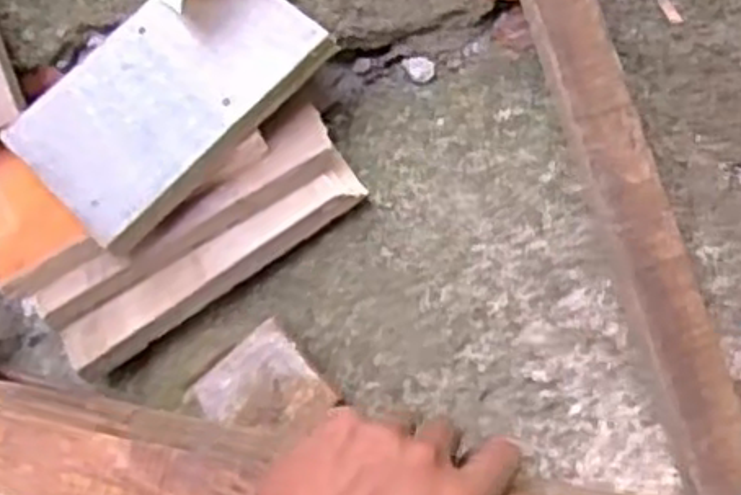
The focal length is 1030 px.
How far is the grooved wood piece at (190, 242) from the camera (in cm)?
59.6
